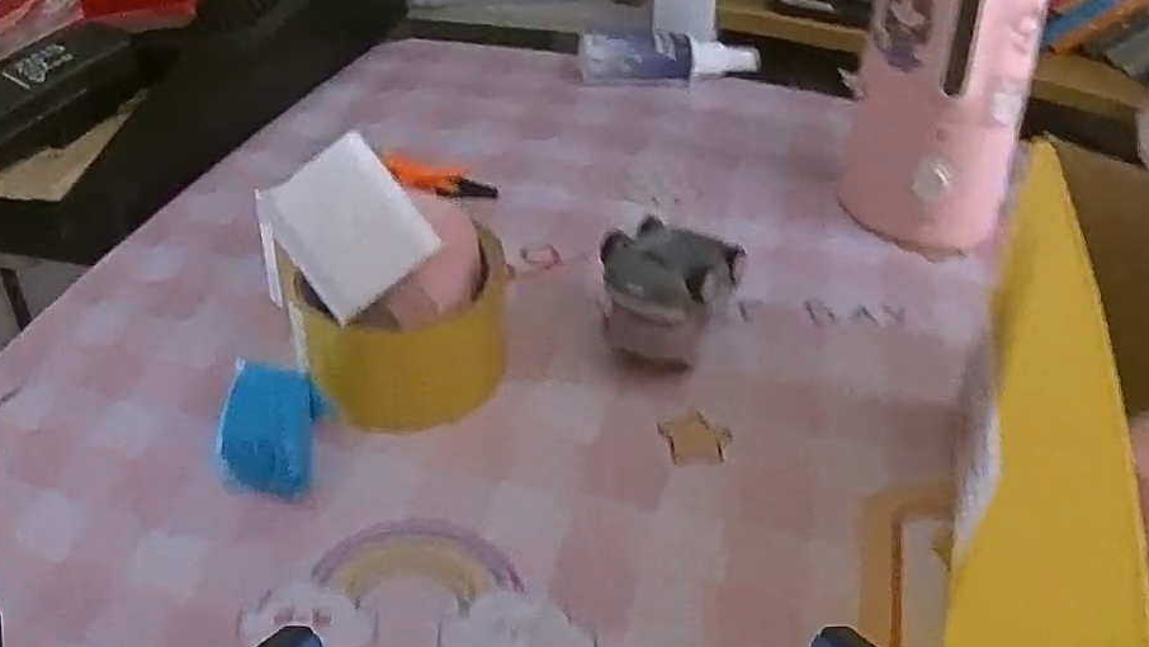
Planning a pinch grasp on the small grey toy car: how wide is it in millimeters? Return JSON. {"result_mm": 42}
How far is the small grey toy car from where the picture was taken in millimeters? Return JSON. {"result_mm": 334}
